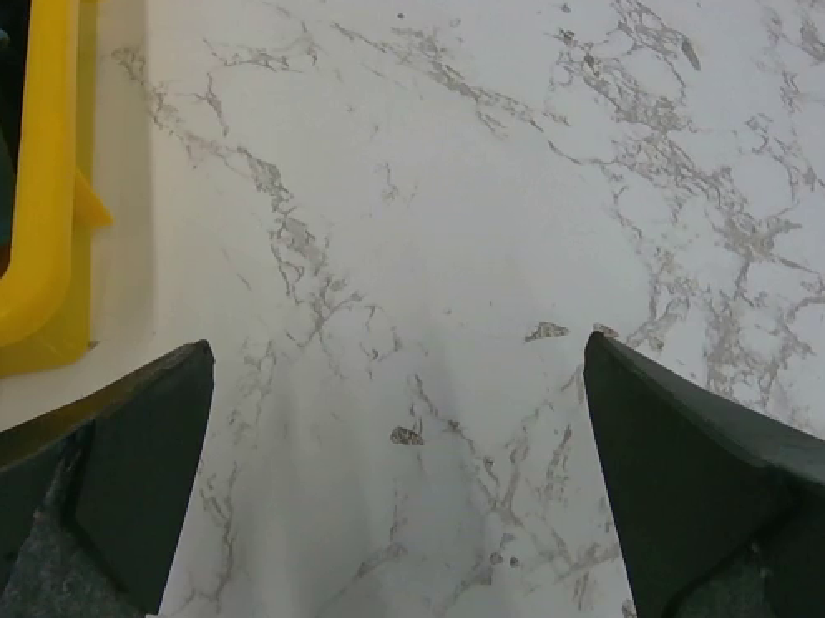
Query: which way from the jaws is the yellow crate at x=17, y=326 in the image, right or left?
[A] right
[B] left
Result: [B]
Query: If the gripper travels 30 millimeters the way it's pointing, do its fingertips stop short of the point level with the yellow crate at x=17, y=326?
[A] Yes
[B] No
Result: [B]
